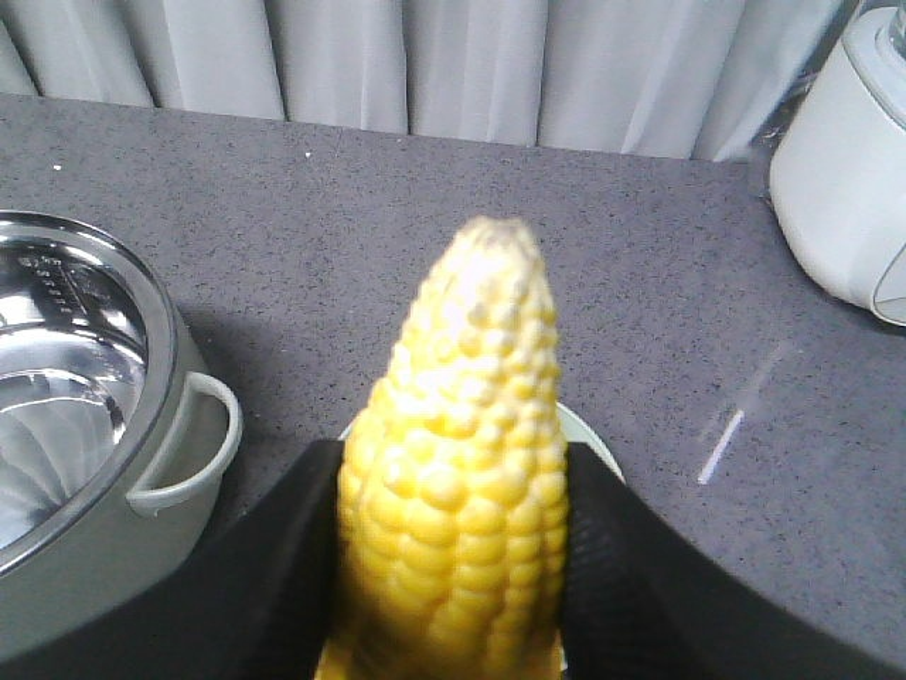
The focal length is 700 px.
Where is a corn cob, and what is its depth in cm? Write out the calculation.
Position in the image: (455, 471)
Opposite edges: (346, 445), (564, 458)
Span in pixels = √((564 - 346)² + (458 - 445)²) = 218 px
Physical span ≈ 3.3 cm
Distance from the camera = focal length · physical span / span in pixels = 700 · 3.3 / 218 = 10.6 cm
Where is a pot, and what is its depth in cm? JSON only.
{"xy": [99, 541], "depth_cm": 32.7}
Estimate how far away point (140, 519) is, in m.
0.345
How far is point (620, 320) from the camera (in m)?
0.562
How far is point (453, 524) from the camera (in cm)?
9.7
